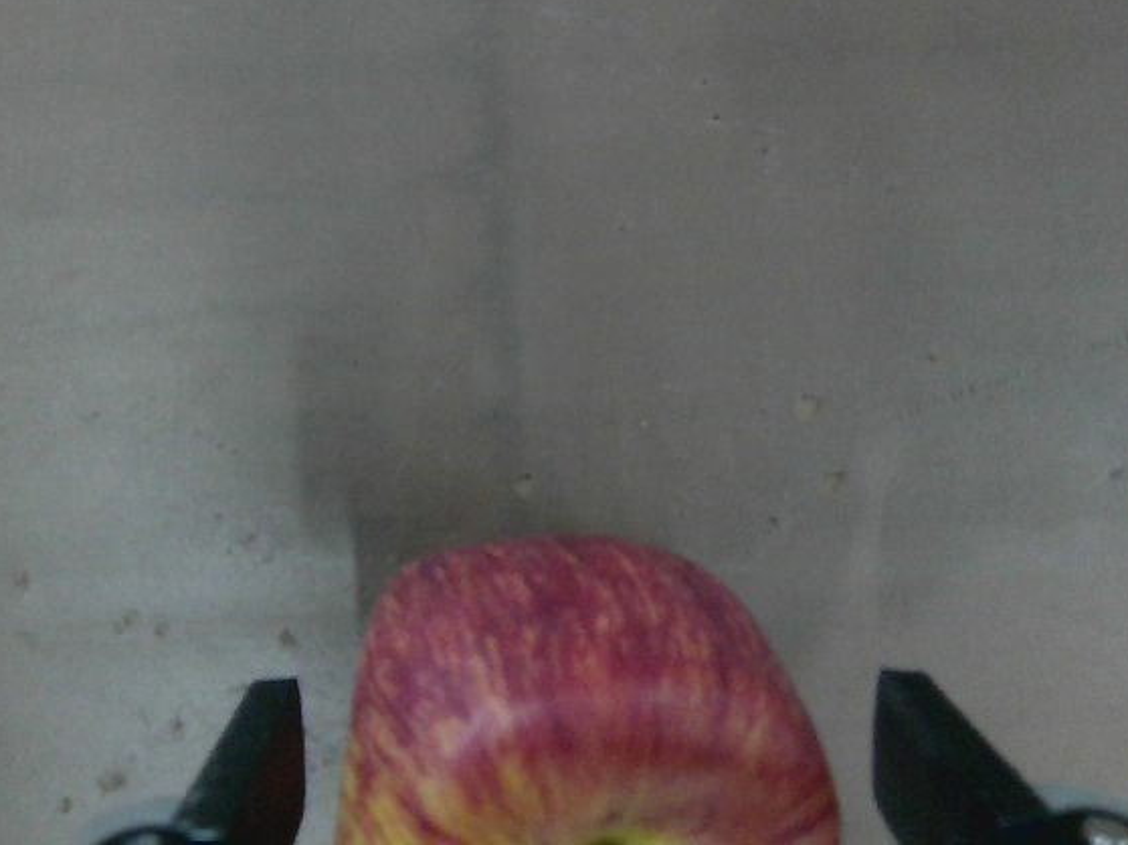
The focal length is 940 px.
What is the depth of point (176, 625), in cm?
16.5
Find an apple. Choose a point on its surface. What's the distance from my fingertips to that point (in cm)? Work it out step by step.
Where the fingertips would meet: at (583, 700), depth: about 16.0 cm
Apple: at (565, 688), depth: about 10.4 cm
Ahead = object depth - fingertip depth = 10.4 - 16.0 = -5.6 cm
Right of the fingertips: about -0.6 cm
Down from the fingertips: about -2.2 cm
Distance = sqrt(ahead^2 + right^2 + down^2) = sqrt((-5.6)^2 + (-0.6)^2 + (-2.2)^2) = 6.0 cm
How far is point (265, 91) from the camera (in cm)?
15.5
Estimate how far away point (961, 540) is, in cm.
16.5
